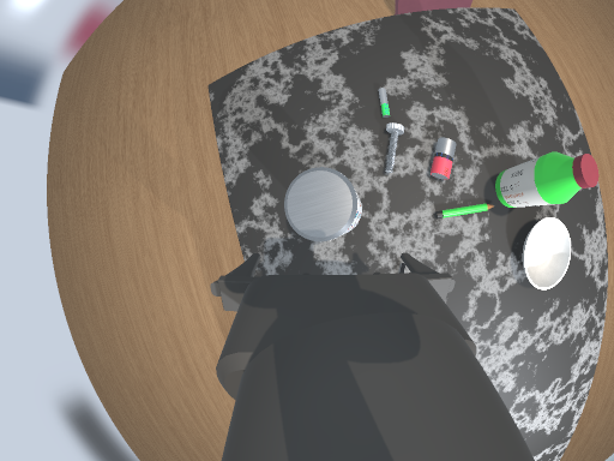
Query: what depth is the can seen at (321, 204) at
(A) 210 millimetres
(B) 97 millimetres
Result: A
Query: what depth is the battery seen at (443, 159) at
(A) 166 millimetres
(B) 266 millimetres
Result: B
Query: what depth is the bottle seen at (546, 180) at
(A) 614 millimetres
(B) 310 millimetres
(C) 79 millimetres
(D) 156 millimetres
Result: D
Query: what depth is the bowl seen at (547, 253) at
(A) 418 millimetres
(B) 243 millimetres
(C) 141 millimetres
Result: B
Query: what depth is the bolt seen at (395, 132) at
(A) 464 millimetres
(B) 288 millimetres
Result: B
